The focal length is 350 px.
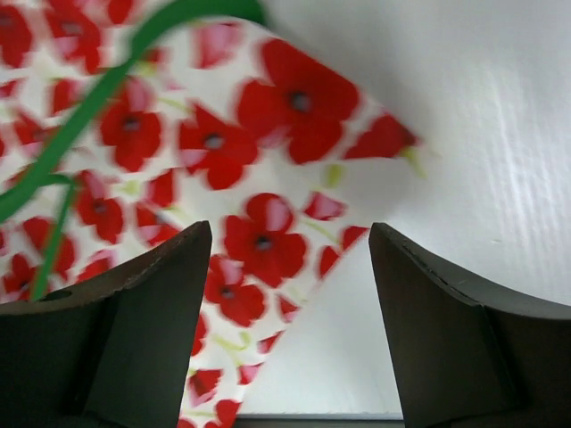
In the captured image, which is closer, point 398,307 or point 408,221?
point 398,307

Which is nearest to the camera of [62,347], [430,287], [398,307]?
[62,347]

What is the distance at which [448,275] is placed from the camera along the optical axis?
0.093 meters

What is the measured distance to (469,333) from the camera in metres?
0.071

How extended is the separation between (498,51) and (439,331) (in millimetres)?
154

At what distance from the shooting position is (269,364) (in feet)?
0.834

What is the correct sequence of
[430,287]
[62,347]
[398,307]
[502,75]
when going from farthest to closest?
[502,75] → [398,307] → [430,287] → [62,347]

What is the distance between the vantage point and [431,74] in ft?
0.597

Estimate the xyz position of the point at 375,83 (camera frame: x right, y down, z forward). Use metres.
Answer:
(0.048, -0.073, 0.189)

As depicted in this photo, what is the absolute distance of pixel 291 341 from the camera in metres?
0.245

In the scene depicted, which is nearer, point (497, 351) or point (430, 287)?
point (497, 351)

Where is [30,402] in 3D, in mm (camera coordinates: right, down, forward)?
(-37, 27, 52)

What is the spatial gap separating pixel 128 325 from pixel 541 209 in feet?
0.650

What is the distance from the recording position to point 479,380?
0.068 metres

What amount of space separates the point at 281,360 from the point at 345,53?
0.202 meters

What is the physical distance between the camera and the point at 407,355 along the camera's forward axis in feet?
0.355

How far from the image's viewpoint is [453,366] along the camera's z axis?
78 millimetres

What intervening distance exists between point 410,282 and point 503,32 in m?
0.143

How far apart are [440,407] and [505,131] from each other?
14.9 cm

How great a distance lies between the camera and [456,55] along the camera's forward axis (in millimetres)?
176

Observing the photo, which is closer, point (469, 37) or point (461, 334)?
point (461, 334)

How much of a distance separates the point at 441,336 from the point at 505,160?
0.447ft

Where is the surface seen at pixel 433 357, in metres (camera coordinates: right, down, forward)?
(0.038, 0.035, 0.089)
